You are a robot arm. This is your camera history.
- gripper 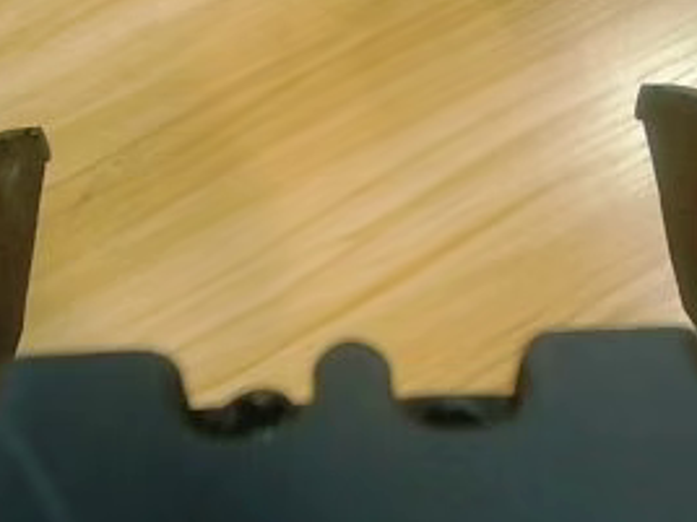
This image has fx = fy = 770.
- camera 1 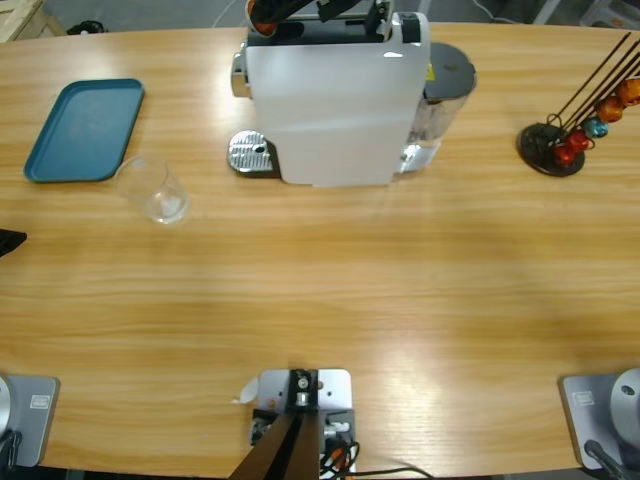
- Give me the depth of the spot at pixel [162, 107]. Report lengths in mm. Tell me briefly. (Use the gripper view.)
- 274 mm from the camera.
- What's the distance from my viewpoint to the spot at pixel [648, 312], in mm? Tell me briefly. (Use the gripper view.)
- Close to 275 mm.
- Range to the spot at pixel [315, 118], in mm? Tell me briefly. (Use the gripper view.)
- About 273 mm.
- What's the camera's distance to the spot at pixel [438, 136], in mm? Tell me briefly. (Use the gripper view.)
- The depth is 272 mm.
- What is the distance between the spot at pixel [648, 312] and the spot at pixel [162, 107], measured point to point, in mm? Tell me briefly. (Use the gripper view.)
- My estimate is 188 mm.
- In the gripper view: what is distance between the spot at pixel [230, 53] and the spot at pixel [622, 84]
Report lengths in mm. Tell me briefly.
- I get 140 mm.
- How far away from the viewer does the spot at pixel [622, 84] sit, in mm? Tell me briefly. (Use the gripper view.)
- It's roughly 269 mm from the lens.
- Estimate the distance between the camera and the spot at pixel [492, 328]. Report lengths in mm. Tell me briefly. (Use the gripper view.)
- That's 277 mm.
